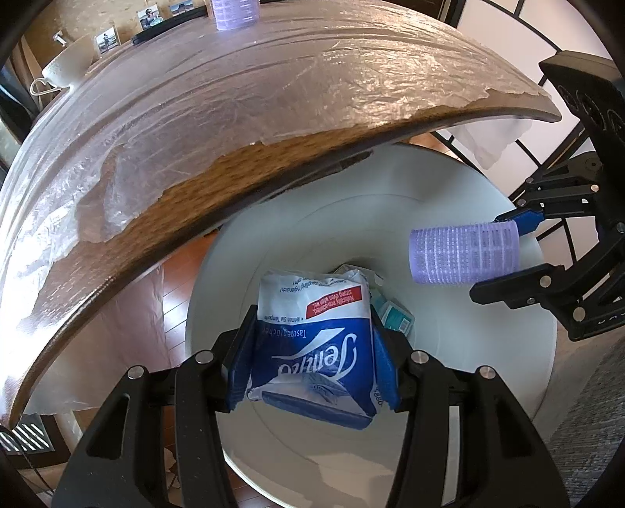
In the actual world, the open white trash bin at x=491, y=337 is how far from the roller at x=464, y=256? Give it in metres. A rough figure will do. Around 0.17m
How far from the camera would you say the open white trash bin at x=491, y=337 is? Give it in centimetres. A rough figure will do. Around 19cm
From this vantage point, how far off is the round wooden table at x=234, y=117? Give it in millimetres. Around 71mm
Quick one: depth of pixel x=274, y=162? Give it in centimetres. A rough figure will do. Around 6cm
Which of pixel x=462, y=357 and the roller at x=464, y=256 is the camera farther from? Pixel x=462, y=357
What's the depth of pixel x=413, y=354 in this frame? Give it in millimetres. Around 73mm
